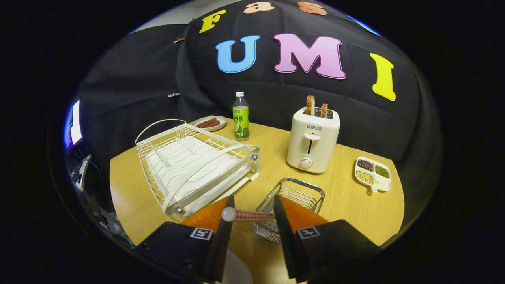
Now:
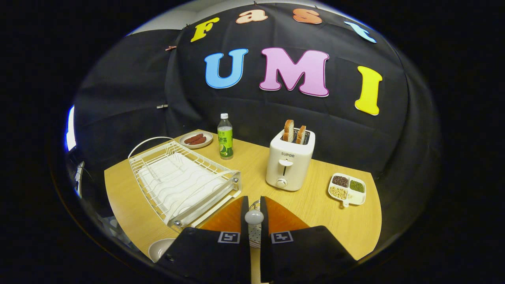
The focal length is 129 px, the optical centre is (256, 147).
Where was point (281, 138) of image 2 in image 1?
[304, 112]
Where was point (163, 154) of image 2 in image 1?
[173, 137]
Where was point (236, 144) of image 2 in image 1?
[252, 126]
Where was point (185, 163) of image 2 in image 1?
[196, 144]
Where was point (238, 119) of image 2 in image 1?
[254, 102]
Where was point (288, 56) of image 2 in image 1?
[302, 41]
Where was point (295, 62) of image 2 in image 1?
[309, 46]
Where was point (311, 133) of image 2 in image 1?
[334, 112]
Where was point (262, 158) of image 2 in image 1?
[281, 140]
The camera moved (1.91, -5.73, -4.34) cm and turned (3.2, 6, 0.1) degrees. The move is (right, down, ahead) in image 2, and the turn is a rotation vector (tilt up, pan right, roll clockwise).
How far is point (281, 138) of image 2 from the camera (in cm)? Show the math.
Match in image 1: (304, 112)
Lens distortion: too large to triangulate
Depth ≈ 39.2 cm
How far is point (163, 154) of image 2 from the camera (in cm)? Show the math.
Match in image 1: (173, 137)
Lens distortion: too large to triangulate
Depth ≈ 51.8 cm
